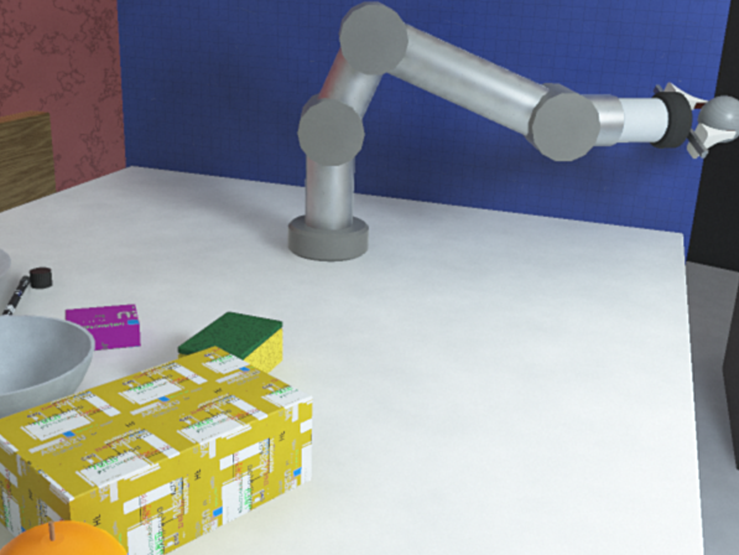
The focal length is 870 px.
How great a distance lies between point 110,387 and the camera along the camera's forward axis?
0.59 meters

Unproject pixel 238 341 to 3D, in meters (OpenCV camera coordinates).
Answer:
(-0.111, 0.054, 0.732)

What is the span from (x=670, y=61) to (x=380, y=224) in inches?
17.78

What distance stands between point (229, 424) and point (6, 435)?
133 millimetres

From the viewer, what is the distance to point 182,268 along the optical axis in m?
1.01

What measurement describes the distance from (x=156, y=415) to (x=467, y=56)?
0.60m

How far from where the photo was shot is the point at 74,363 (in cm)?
70.7

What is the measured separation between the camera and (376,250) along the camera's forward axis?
110.3 cm

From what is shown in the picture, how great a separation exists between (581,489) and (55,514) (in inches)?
13.78

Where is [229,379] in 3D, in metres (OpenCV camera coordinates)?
(-0.098, 0.071, 0.607)

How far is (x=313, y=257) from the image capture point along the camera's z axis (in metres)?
1.05

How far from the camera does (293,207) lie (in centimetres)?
128.0

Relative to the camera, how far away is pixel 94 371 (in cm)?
75.8

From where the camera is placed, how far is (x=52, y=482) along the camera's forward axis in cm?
48.3

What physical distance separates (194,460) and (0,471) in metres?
0.12

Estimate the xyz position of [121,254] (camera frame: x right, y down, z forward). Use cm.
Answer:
(-29.9, -2.8, 105.0)

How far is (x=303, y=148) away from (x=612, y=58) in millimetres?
473

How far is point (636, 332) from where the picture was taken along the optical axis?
0.89 m
